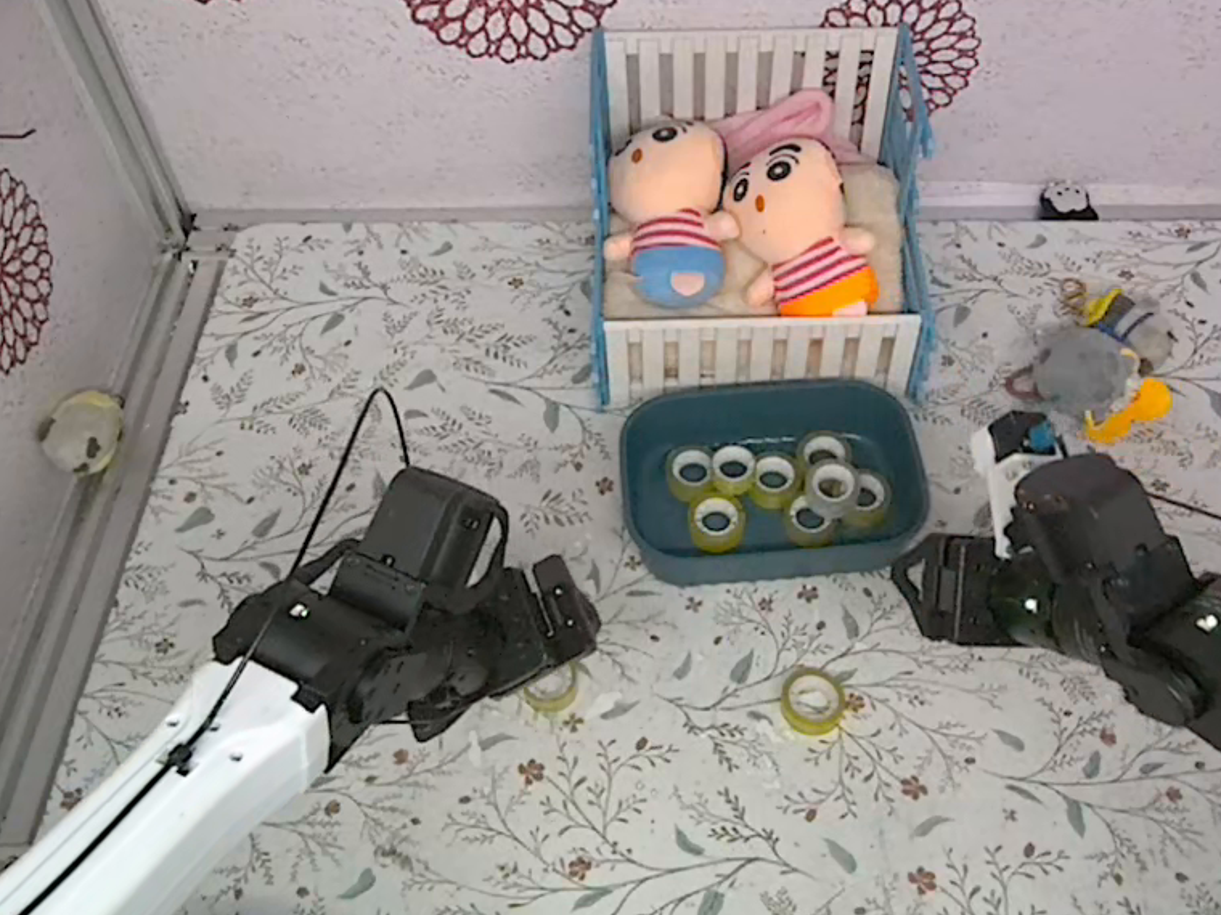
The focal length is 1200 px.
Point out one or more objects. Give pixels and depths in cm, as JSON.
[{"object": "plush doll orange shorts", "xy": [788, 211], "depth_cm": 104.1}, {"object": "small yellow white plush ball", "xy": [85, 427], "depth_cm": 104.7}, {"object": "plush doll blue shorts", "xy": [669, 188], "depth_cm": 108.2}, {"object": "grey plush keychain toy", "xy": [1075, 366], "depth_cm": 103.6}]
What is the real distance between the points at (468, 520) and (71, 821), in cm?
23.6
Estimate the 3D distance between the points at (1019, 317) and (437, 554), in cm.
70.5
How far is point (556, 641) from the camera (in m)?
0.73
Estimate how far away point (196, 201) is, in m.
1.27
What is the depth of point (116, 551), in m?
1.01
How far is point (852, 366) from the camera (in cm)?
106.7
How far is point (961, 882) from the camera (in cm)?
82.9
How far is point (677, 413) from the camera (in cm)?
101.0
